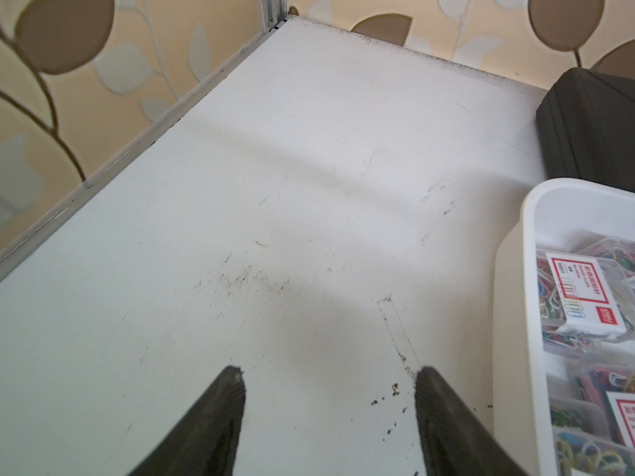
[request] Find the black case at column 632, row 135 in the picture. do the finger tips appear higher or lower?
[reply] In the picture, the finger tips appear lower than the black case at column 632, row 135.
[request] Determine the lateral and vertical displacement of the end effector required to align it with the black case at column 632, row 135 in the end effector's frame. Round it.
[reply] Move the gripper 28 cm right and 4 cm up.
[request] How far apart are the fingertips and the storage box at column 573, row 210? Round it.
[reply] It measures 24 cm.
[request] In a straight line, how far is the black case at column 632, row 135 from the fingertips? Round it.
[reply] roughly 35 cm
